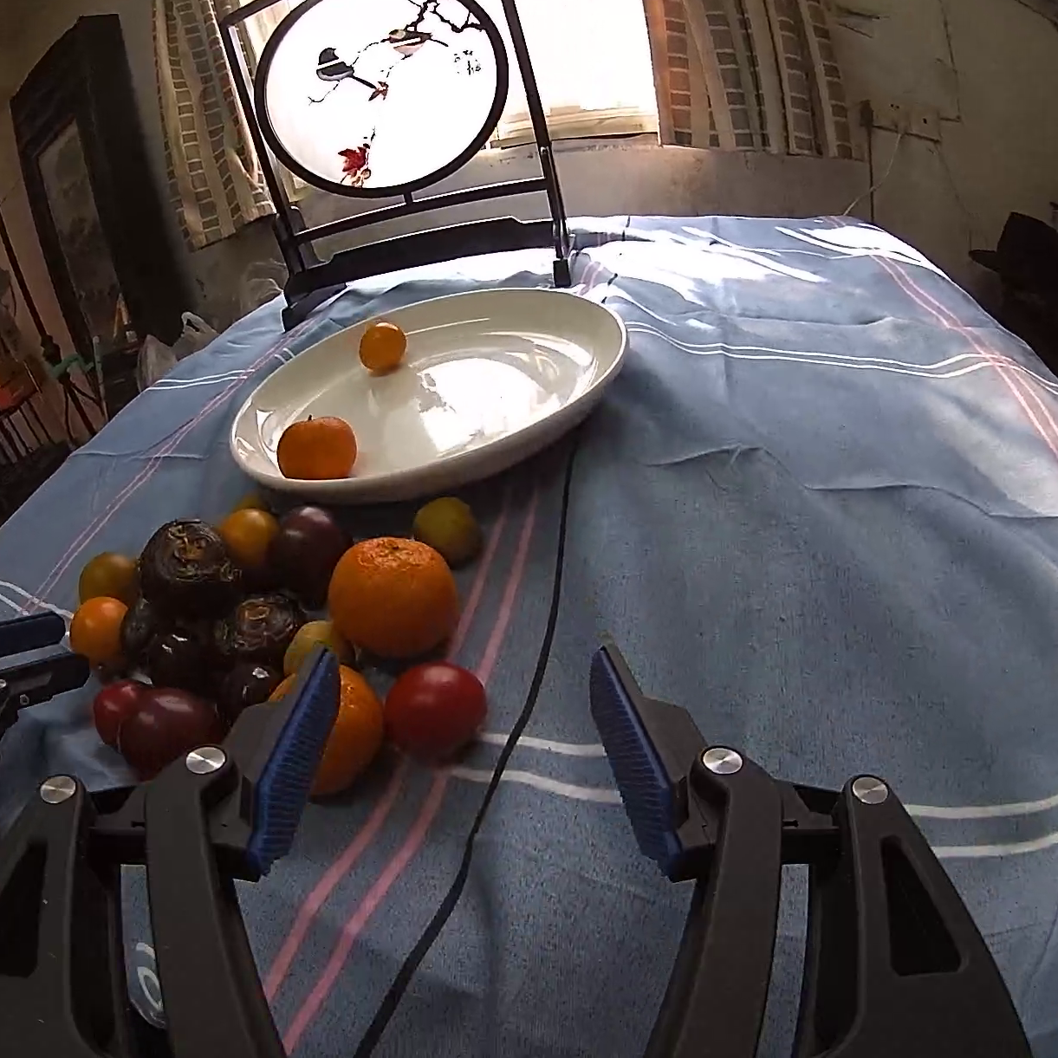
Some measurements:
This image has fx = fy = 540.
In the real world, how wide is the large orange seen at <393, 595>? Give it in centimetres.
4.7 centimetres

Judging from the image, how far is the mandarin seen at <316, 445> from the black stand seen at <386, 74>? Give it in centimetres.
50.3 centimetres

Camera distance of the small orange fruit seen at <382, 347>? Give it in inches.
15.0 inches

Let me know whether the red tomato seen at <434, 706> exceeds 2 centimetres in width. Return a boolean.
true

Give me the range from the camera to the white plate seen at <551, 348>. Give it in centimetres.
34.8 centimetres

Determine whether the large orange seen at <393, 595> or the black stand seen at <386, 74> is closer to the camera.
the large orange

